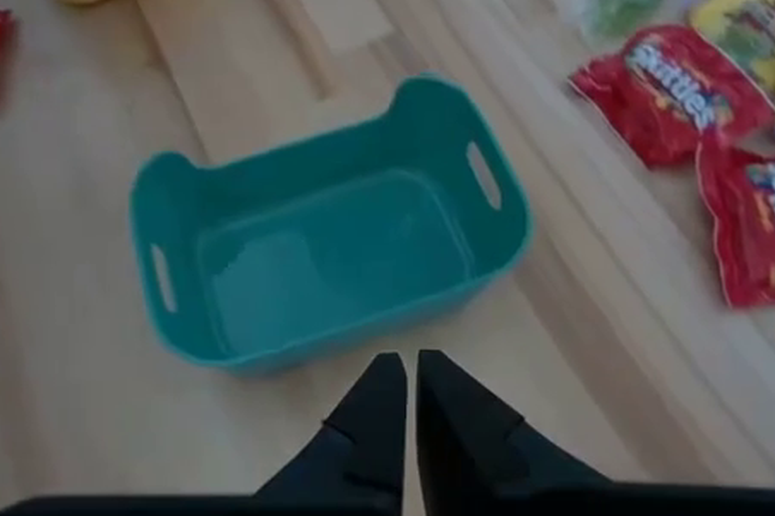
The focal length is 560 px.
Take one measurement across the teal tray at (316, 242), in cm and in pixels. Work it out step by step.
Physical span ≈ 15.5 cm
Edges: (143, 284), (512, 172)
Span in pixels = √((512 − 143)² + (284 − 172)²) = 386 px
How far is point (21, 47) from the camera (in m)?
0.350
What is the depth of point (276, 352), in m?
0.200
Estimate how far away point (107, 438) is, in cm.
25.5
